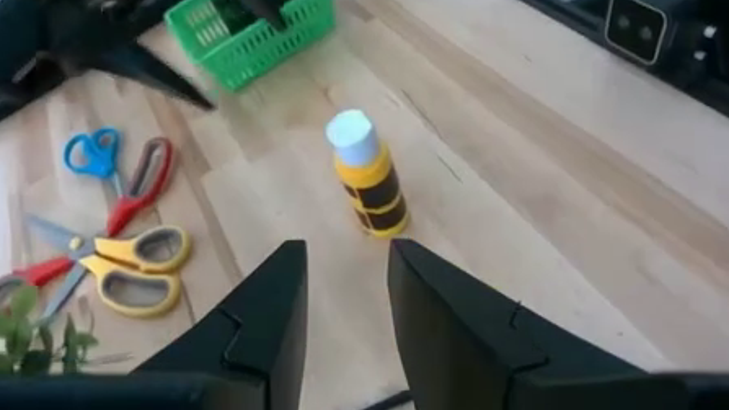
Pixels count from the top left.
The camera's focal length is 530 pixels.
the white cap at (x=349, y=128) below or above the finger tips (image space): above
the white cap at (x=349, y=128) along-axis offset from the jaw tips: 191 mm
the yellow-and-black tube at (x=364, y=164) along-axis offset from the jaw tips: 188 mm
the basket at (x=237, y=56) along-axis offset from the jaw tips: 396 mm
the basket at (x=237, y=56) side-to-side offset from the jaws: left: 71 mm
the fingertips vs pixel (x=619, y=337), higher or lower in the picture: higher
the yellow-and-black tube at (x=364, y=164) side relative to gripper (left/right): right
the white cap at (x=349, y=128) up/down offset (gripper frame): down: 26 mm
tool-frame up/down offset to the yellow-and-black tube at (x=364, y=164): down: 46 mm
